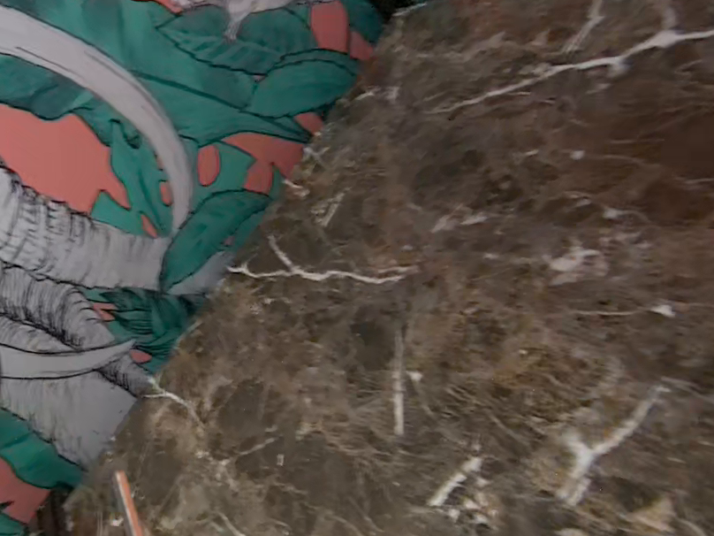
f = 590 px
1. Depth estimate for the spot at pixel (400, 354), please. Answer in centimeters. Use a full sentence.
From where the picture was taken, the spot at pixel (400, 354) is about 46.1 cm away.
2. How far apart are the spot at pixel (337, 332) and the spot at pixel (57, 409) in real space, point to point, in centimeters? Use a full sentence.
The spot at pixel (337, 332) and the spot at pixel (57, 409) are 41.5 cm apart.
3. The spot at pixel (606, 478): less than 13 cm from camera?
No.
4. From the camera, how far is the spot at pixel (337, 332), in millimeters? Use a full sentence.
The camera sees the spot at pixel (337, 332) at a depth of 521 mm.
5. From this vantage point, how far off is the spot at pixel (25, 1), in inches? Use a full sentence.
The camera is separated from the spot at pixel (25, 1) by 23.1 in.
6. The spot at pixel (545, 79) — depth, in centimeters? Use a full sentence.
The z-distance from the camera to the spot at pixel (545, 79) is 53.7 cm.
